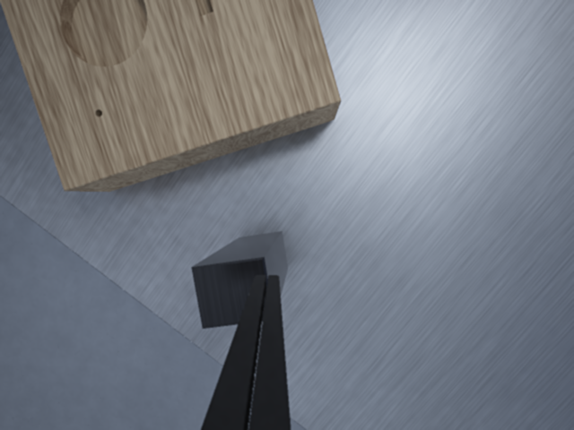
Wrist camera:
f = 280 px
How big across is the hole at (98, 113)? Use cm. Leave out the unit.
0.4

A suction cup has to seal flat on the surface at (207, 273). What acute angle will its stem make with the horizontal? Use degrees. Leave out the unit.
90

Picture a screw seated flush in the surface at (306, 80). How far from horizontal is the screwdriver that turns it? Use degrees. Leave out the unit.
90

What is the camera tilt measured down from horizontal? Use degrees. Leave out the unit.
84

